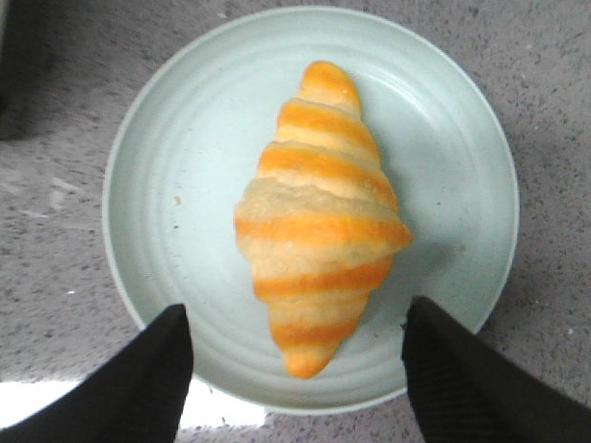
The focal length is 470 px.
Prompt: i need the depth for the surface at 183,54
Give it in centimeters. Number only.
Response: 24.0

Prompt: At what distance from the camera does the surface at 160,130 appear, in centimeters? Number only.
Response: 25.1

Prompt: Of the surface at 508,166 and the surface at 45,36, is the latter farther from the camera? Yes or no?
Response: Yes

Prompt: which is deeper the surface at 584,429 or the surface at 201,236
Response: surface at 201,236

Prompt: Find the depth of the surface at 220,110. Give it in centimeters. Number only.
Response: 26.1

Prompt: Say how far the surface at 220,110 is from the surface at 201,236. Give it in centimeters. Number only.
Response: 7.1

